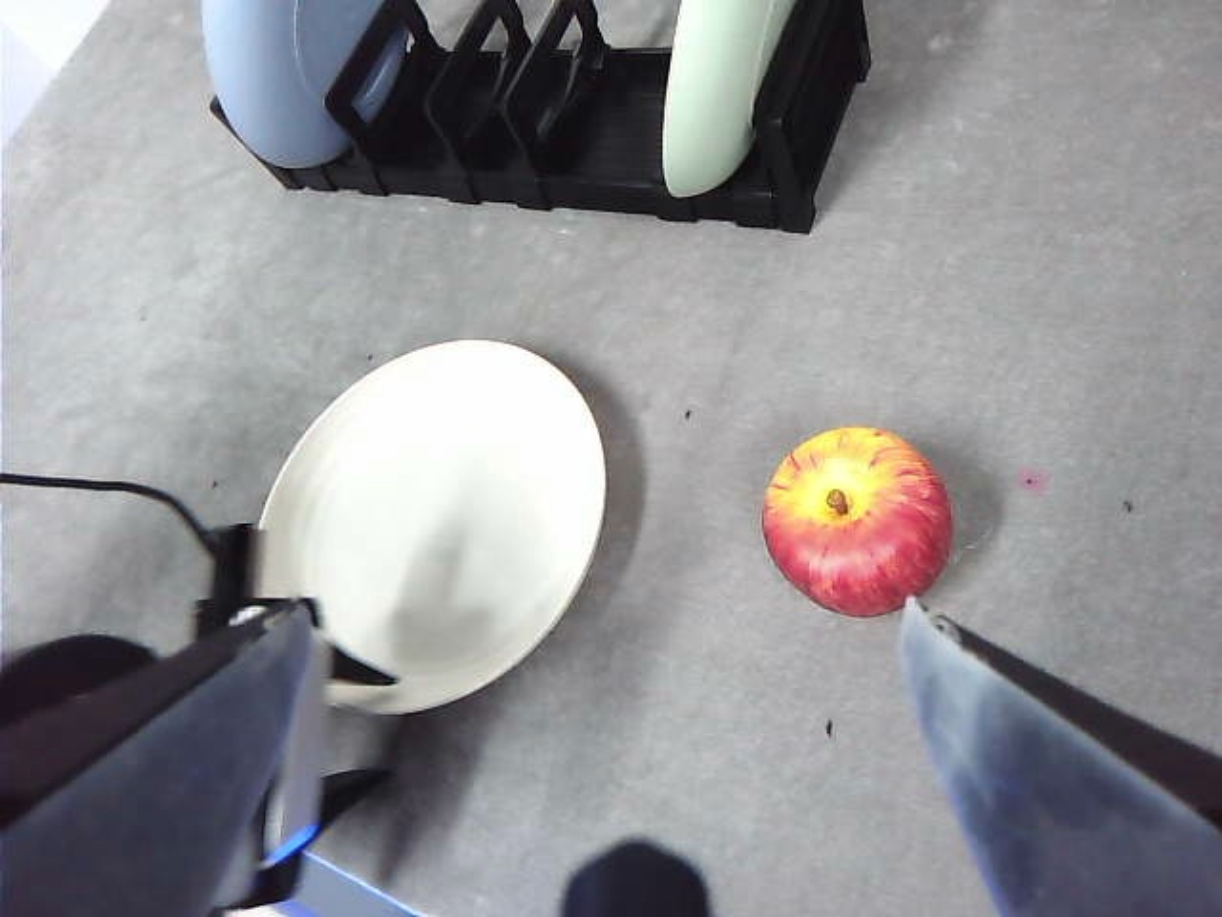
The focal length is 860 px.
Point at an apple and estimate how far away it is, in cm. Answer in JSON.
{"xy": [860, 526], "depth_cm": 31.7}
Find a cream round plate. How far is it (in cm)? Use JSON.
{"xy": [434, 507], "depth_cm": 46.6}
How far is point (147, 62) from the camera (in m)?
0.800
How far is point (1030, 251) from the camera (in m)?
0.407
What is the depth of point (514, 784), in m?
0.385
